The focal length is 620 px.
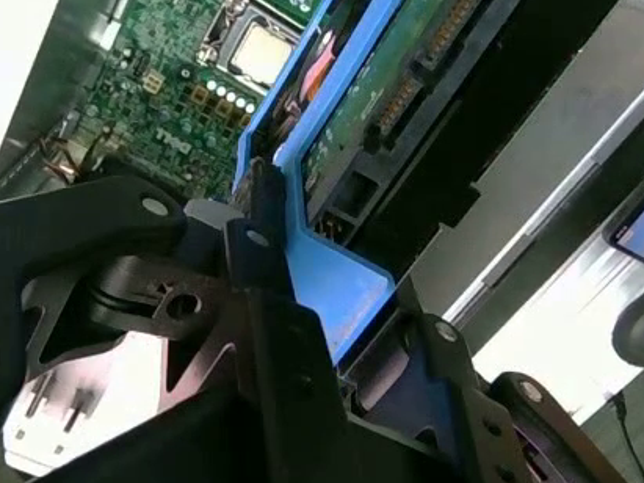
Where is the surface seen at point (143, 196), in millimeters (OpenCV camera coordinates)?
(-32, -8, 111)

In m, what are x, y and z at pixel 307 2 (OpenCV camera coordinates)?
(-0.009, -0.149, 0.394)

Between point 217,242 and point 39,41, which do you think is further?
point 39,41

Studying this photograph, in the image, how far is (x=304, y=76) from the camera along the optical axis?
0.703 ft

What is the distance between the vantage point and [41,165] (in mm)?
377

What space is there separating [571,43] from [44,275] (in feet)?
0.354

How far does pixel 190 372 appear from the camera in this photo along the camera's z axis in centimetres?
10.4

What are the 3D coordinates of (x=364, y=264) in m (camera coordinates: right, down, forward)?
(0.009, 0.005, 0.136)

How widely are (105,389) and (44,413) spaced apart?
67mm

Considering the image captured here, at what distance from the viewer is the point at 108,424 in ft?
1.876

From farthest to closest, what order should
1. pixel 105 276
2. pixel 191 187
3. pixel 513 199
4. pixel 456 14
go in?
pixel 191 187 > pixel 513 199 > pixel 456 14 > pixel 105 276

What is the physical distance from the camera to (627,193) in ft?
0.966

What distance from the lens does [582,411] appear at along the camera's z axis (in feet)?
1.953

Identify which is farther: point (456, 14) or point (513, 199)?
point (513, 199)

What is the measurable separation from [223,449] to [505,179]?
32.8 centimetres

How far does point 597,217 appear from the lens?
29.9cm

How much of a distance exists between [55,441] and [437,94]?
0.577 metres

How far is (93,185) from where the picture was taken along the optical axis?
10.6cm

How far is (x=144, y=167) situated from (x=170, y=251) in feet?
1.146

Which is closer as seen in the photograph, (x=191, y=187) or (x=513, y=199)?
(x=513, y=199)

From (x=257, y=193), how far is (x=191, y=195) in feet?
1.035

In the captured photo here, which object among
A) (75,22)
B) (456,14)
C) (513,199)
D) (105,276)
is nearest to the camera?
(105,276)

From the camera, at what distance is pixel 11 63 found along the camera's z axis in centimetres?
26.5
